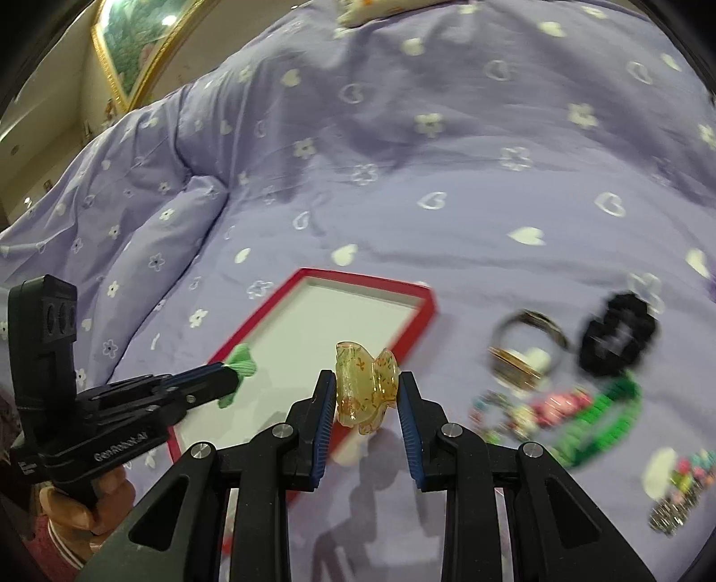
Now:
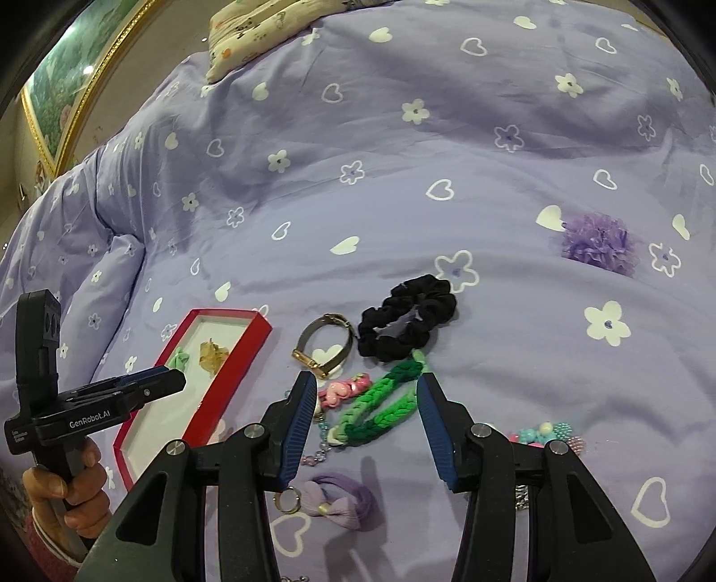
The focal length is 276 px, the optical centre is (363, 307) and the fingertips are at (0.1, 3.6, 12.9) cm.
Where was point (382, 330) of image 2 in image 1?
[602, 343]
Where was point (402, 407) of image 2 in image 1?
[620, 428]
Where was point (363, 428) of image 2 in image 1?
[585, 449]
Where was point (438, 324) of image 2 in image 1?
[640, 346]
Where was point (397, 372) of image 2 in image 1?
[616, 392]
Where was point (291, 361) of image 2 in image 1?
[478, 360]
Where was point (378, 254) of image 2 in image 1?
[567, 254]
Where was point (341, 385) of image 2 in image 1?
[560, 399]
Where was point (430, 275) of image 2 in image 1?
[633, 293]
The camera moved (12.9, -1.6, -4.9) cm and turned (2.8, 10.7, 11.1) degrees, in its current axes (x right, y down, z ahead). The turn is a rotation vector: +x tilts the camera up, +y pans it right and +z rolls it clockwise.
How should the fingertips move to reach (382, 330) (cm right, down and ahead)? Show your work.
In image 1: (602, 343)
Lens distortion: too large to triangulate
Depth by eye ≈ 21.7 cm
Right of the camera = (x − centre x) × depth / focal length = (382 − 363) × 21.7 / 276 = 1.5 cm
Down from the camera = (y − centre y) × depth / focal length = (330 − 307) × 21.7 / 276 = 1.8 cm
From the fingertips = (right, down, depth) − fingertips = (1.5, 1.8, 21.7) − (0.1, 3.6, 12.9) = (1.4, -1.8, 8.8) cm
Between the fingers? no
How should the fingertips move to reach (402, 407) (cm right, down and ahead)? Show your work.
In image 1: (620, 428)
Lens distortion: too large to triangulate
Depth by eye ≈ 18.0 cm
Right of the camera ≈ 2.7 cm
Down from the camera ≈ 6.9 cm
From the fingertips = (right, down, depth) − fingertips = (2.7, 6.9, 18.0) − (0.1, 3.6, 12.9) = (2.6, 3.3, 5.1) cm
Between the fingers? no
